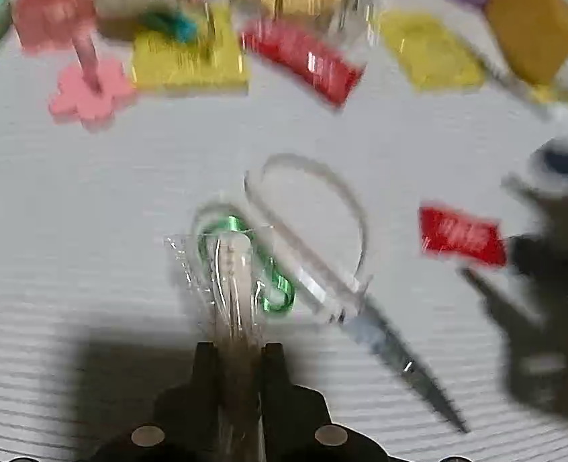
**Question:** Looking at this photo, is the surface at (336, 441) or the surface at (19, 165) farther from where the picture was taken?
**Answer:** the surface at (19, 165)

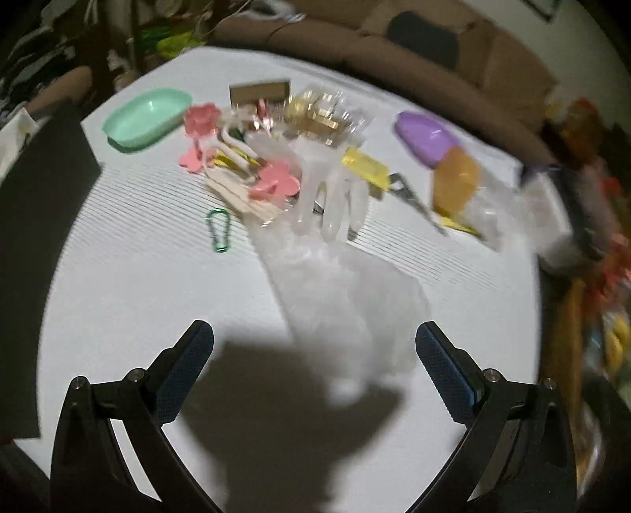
**Question:** Looking at this photo, is the surface at (352, 424) or the surface at (287, 251) farther from where the picture was taken?
**Answer:** the surface at (287, 251)

